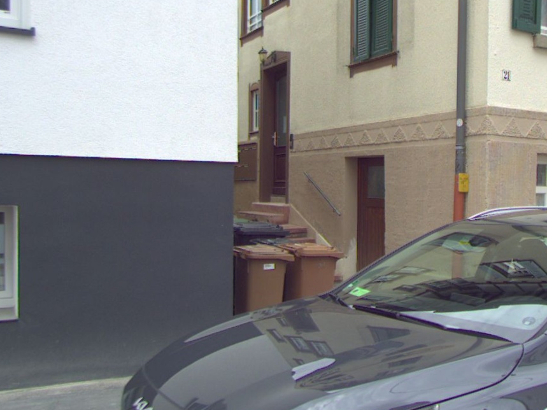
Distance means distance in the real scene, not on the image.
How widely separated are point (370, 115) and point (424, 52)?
1333mm

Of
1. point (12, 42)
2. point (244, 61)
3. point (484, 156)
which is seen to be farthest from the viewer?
point (244, 61)

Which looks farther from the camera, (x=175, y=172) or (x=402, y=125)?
(x=402, y=125)

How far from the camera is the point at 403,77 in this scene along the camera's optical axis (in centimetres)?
806

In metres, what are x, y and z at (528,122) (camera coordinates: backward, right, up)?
(-7.09, 2.99, 0.93)

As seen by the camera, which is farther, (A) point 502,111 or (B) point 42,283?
(A) point 502,111

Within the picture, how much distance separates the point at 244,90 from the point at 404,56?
208 inches

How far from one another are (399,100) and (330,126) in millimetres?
1736

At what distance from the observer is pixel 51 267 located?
4.68 meters

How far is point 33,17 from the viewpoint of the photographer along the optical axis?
180 inches

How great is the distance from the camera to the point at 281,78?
1218 centimetres

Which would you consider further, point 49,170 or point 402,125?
point 402,125

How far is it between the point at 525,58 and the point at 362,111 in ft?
8.26

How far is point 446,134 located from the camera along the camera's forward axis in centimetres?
733

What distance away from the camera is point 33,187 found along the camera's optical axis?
4630mm

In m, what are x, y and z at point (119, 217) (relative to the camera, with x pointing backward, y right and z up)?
(-4.91, -1.16, -0.09)

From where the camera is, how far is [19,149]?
15.0 feet

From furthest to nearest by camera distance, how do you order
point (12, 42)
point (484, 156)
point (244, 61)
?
1. point (244, 61)
2. point (484, 156)
3. point (12, 42)

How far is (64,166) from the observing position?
4.74m

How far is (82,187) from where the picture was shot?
4806 mm

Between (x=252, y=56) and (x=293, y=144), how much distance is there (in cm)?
243

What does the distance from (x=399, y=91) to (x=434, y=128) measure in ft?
2.83

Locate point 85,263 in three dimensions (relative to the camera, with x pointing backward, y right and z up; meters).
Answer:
(-4.81, -1.38, -0.41)
